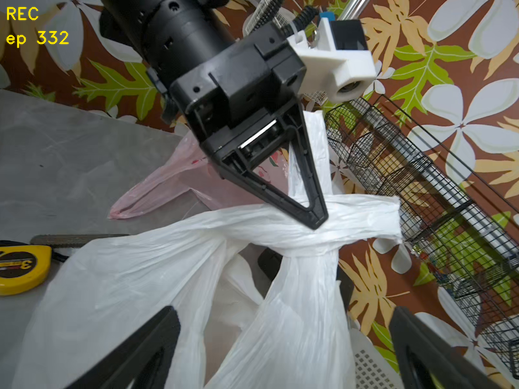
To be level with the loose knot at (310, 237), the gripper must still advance 61 mm.
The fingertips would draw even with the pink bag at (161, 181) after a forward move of 348 mm.
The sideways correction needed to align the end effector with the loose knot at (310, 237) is 18 mm right.
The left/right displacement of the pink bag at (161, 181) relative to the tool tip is 254 mm left.
